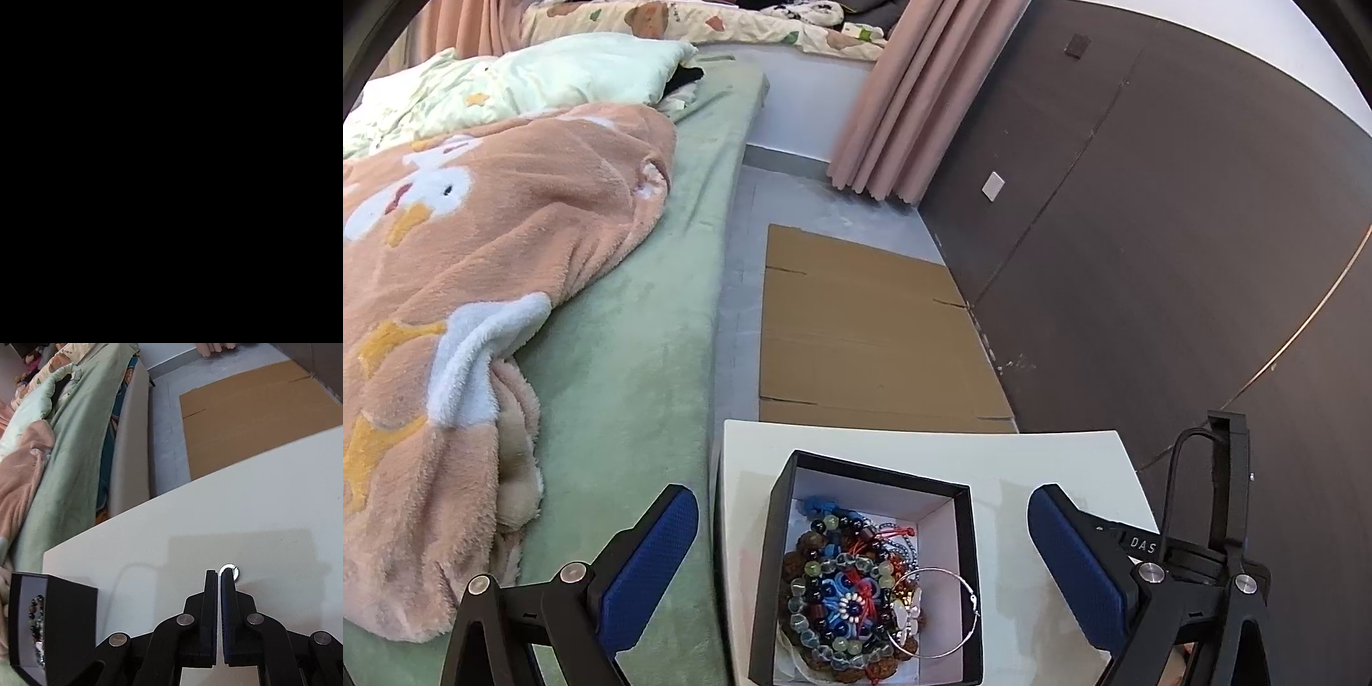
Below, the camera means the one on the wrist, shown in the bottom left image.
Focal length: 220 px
What distance separates the white table located at (318, 508) from the camera?
0.125 metres
Which of the two, pixel (56, 435) or pixel (189, 349), is further from the camera?
pixel (189, 349)
Give me the depth of pixel (175, 391).
1.164 metres
Taking depth into account, what's the distance between pixel (189, 371) and the white table located at (318, 508)?
1.466 metres
